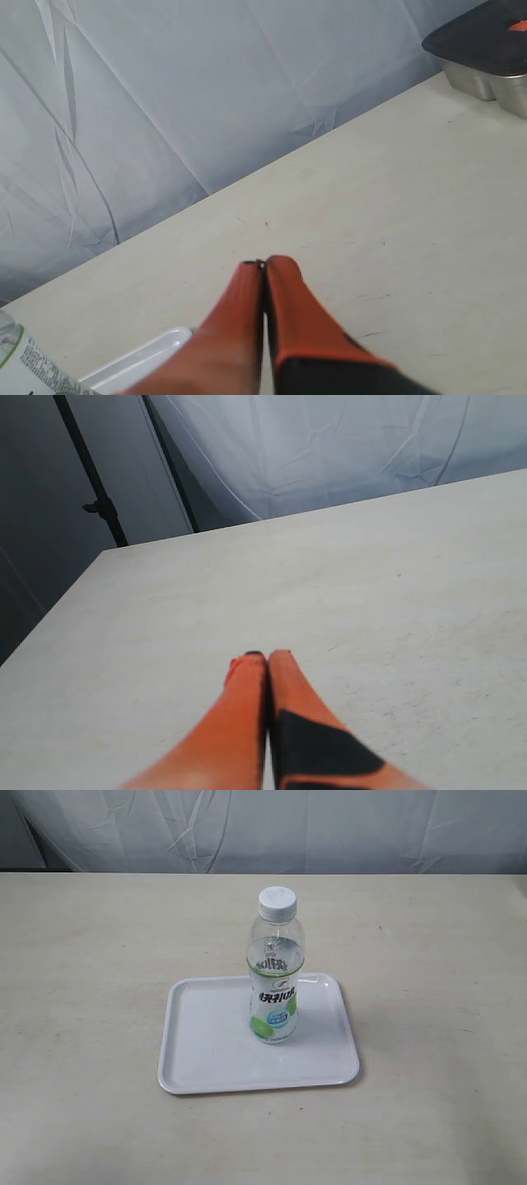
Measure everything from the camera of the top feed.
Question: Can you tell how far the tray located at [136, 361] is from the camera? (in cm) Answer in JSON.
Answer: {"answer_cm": 46.0}

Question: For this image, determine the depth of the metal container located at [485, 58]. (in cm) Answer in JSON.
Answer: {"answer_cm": 47.0}

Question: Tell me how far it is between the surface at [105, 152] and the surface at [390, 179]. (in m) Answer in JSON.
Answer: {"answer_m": 0.500}

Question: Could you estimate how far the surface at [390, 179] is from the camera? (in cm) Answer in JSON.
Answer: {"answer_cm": 50.5}

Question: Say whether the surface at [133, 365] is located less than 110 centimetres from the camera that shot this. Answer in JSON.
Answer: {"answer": true}

